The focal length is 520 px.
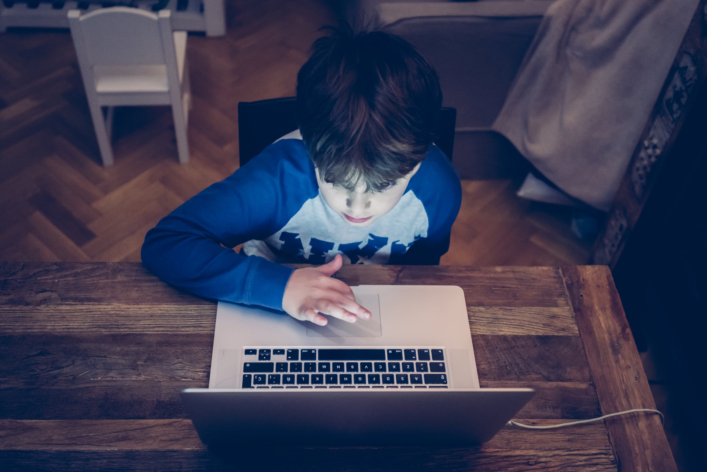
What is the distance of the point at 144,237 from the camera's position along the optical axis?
1.76 m

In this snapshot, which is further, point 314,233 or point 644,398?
point 314,233

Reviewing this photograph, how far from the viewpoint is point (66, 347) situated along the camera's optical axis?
76 centimetres

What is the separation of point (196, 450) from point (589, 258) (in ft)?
4.80

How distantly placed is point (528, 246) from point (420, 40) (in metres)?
0.81

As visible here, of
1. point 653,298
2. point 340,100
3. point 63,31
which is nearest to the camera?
point 340,100

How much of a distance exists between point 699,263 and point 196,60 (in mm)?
2058

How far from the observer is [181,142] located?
1883 millimetres

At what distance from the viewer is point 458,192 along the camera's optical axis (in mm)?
992

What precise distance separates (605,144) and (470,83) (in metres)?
0.45

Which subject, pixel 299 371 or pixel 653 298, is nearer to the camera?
pixel 299 371

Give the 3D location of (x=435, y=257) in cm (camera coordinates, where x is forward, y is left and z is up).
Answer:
(109, -17, -5)

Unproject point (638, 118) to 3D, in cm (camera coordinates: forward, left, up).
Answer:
(148, -82, 34)

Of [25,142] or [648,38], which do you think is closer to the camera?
[648,38]

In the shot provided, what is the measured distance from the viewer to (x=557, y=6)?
1475mm

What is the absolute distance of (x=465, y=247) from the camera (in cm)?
180

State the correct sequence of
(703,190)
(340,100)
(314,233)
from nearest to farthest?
(340,100) → (314,233) → (703,190)

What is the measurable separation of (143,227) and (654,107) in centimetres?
159

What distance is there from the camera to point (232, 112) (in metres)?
2.10

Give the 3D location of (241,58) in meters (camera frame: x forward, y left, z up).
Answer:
(2.31, 0.50, 0.80)

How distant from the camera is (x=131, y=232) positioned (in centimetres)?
174

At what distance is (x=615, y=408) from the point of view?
2.47 ft

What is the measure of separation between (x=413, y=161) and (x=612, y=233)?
3.48 feet
